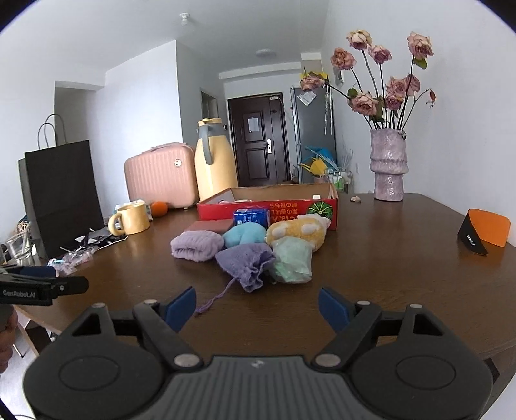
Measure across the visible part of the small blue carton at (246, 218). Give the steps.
Real span ~ 7.7 cm
Opposite edges: (233, 218), (269, 218)
Span in the image = 269 - 233 = 36 px
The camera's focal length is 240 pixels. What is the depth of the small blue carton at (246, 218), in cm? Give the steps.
Depth = focal length * real span / span in the image = 240 * 7.7 / 36 = 51.3 cm
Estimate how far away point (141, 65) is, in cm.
244.4
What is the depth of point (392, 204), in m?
0.659
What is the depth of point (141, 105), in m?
2.656
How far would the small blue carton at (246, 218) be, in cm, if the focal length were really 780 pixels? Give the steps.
Depth = focal length * real span / span in the image = 780 * 7.7 / 36 = 166.8 cm
